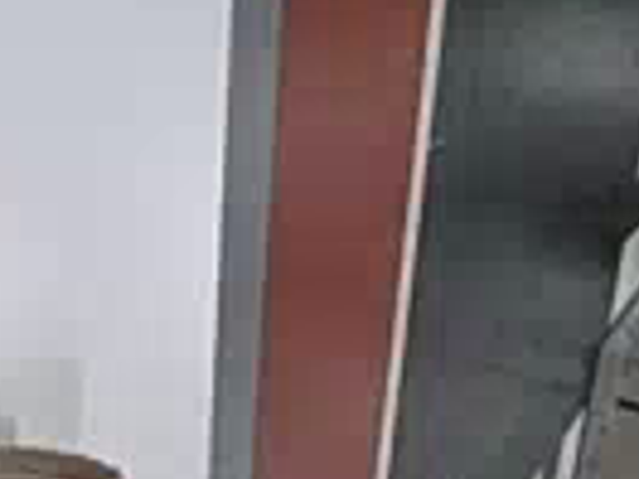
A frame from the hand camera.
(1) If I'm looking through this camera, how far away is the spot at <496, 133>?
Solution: 383 cm
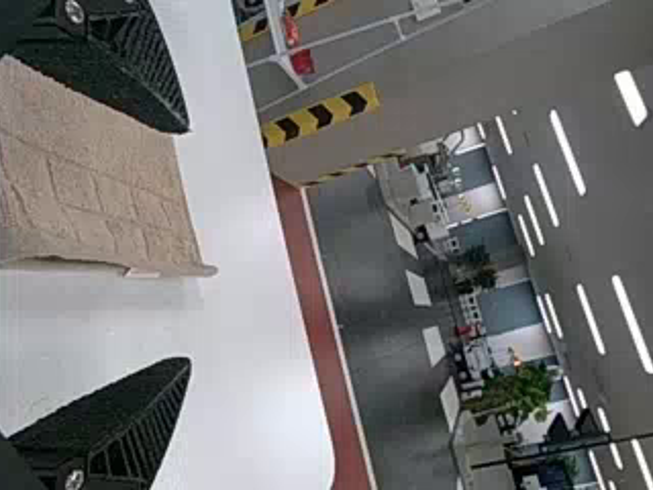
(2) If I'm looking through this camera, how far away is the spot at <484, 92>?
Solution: 239 cm
